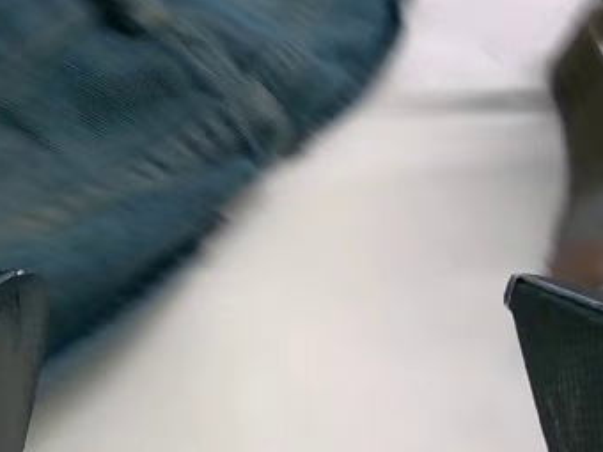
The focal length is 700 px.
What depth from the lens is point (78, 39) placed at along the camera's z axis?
215mm

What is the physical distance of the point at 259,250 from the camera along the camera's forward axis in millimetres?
203

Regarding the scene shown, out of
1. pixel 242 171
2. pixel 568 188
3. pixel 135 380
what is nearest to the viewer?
pixel 135 380

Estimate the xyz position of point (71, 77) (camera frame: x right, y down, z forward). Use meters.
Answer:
(-0.071, -0.046, 0.212)

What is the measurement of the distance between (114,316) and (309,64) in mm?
137

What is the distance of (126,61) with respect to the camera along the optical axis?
21.6 cm

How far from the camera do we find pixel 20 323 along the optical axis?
82 millimetres

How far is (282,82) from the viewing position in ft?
0.817

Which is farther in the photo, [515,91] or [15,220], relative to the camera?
[515,91]

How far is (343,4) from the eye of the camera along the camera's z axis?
12.40 inches

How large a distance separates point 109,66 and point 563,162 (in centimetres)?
18.3

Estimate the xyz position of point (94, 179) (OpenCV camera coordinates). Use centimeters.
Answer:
(-5.7, -1.3, 18.9)

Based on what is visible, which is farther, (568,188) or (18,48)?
(568,188)

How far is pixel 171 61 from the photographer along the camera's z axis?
222 millimetres

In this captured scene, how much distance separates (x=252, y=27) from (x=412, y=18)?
0.116 metres

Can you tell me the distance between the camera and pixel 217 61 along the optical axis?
0.232 m

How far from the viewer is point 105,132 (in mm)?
204

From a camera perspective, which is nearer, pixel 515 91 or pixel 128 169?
pixel 128 169

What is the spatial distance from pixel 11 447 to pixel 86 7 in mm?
172

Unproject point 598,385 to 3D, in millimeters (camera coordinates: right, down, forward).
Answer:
(33, 18, 80)

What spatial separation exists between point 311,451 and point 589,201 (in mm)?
172

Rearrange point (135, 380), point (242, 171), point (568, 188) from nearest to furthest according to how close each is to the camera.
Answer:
point (135, 380) < point (242, 171) < point (568, 188)
